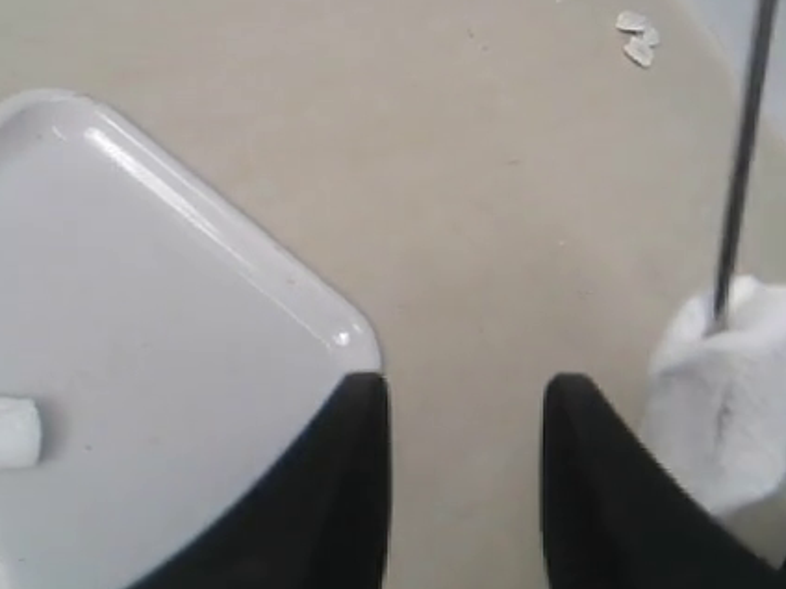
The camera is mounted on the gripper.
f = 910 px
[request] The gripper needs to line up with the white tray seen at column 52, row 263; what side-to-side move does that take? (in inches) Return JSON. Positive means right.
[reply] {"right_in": -6.4}
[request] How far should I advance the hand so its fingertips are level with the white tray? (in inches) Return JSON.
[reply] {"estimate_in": 8.9}
